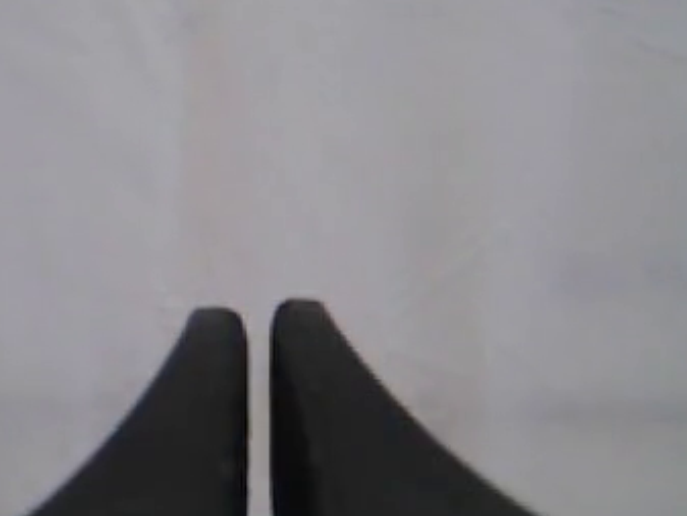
The z-distance from the camera to the point at [80, 288] is 707 mm.
Judging by eye, the point at [135, 137] is 682 mm from the camera.
The point at [325, 406] appears at a camera distance of 92 mm.
